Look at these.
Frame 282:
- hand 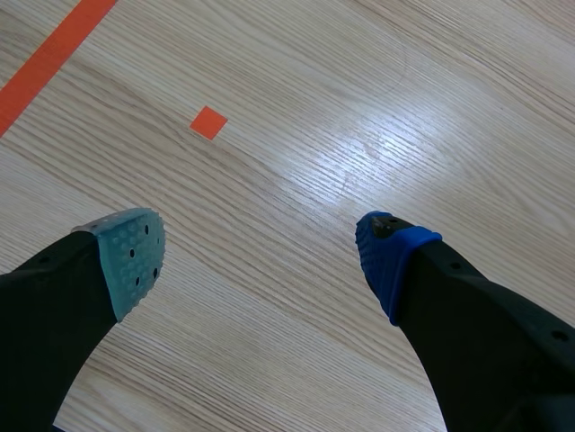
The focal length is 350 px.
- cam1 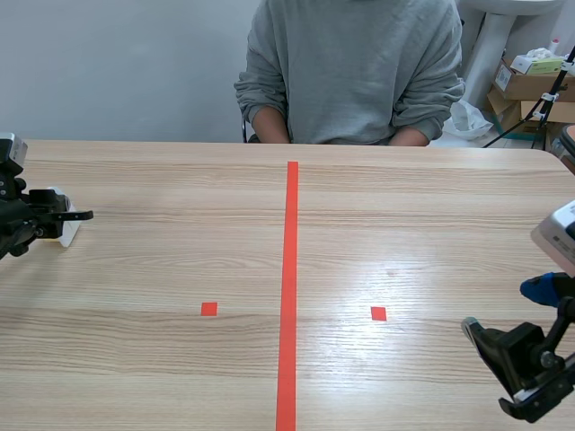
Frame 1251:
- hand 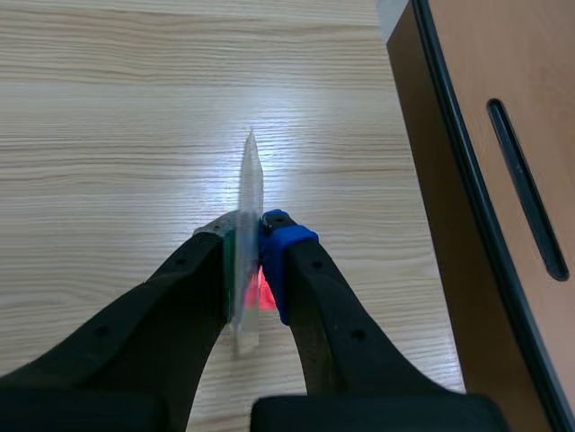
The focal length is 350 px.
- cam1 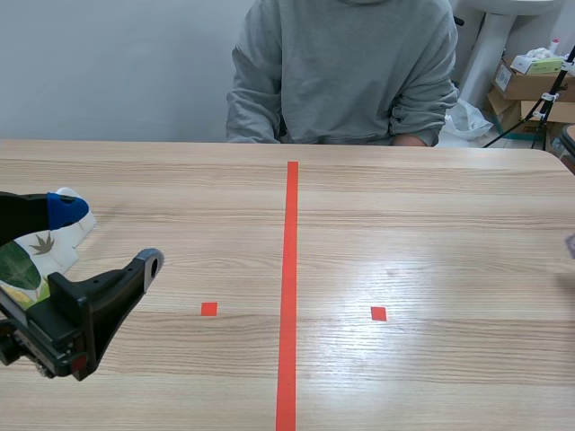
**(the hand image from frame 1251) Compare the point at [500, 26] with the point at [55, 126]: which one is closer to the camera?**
The point at [55, 126].

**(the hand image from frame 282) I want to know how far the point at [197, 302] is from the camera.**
Roughly 23.2 cm.

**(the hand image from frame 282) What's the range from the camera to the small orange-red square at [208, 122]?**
Roughly 25.6 cm.

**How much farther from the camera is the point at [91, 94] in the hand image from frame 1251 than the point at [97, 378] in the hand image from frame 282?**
6.7 cm.

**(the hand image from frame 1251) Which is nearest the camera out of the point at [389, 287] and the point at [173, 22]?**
The point at [389, 287].

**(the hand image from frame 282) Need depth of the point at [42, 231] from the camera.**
Roughly 22.3 cm.

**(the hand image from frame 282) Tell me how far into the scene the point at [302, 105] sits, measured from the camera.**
Roughly 27.2 cm.

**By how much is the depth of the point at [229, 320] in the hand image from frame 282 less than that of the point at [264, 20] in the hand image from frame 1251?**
10.9 cm.

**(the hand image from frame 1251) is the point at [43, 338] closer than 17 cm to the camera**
Nope.

